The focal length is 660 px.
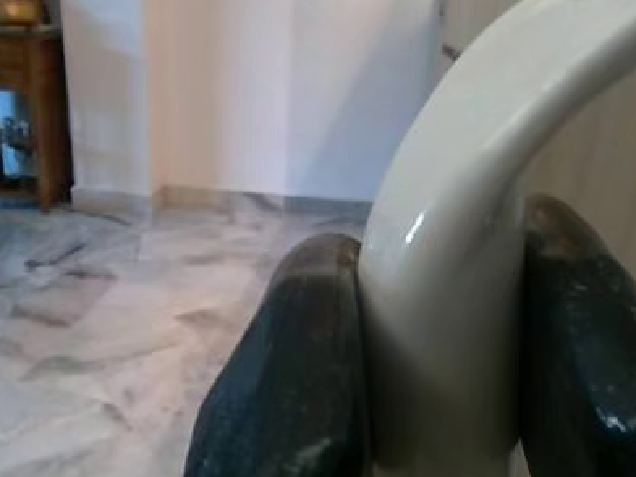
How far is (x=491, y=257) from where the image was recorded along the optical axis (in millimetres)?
69

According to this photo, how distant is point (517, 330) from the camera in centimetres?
7.3

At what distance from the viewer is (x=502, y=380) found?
0.075 meters

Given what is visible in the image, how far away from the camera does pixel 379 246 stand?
2.88 inches

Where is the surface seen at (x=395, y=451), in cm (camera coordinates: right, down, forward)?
(0.9, 2.6, 7.9)

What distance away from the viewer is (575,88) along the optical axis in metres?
0.062

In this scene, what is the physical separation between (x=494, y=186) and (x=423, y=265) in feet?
0.036

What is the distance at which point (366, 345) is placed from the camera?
74 mm

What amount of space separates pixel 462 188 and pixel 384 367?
0.023 meters

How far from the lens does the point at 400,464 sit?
0.261 feet

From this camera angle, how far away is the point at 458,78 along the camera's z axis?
77 mm

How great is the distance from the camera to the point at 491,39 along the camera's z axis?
0.252 ft

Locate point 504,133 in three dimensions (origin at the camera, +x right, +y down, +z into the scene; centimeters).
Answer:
(1.8, -1.0, 6.4)

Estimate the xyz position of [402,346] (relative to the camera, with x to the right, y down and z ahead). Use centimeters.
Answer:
(0.9, 1.2, 7.3)
